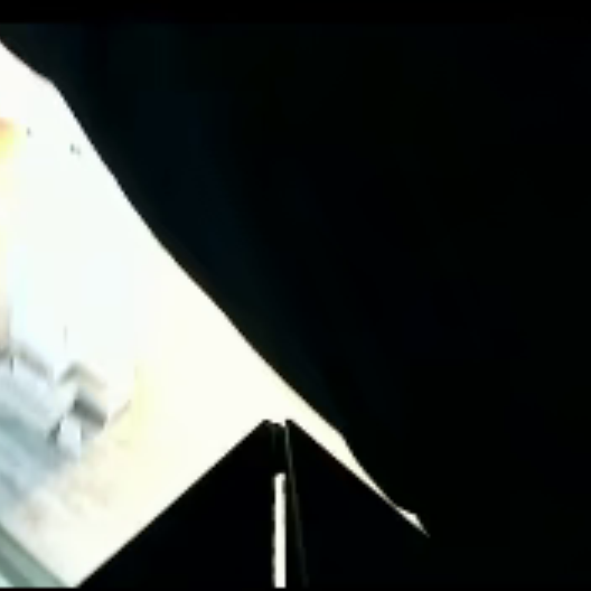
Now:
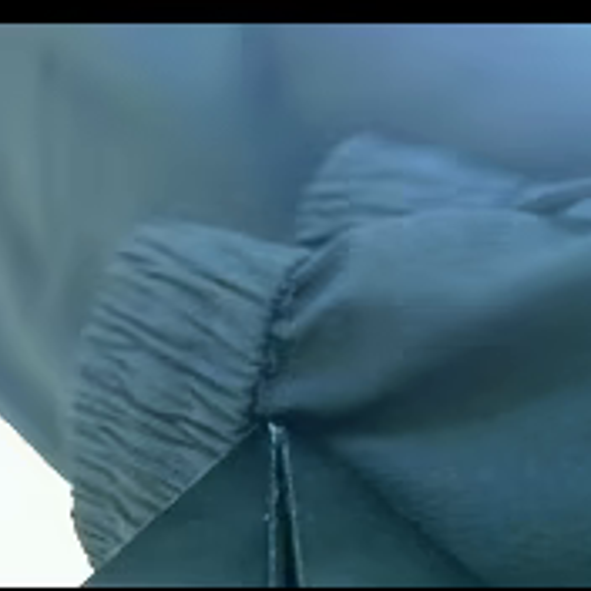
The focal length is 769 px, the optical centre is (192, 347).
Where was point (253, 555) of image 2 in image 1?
on the gripper
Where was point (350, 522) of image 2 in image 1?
on the gripper
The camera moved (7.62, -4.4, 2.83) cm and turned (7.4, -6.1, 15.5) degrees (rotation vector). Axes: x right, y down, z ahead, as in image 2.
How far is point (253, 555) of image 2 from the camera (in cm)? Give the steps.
In image 1: it moves with the camera, so can't triangulate
Depth ≈ 10.7 cm
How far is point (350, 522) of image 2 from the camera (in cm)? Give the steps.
In image 1: it moves with the camera, so can't triangulate
Depth ≈ 11.6 cm
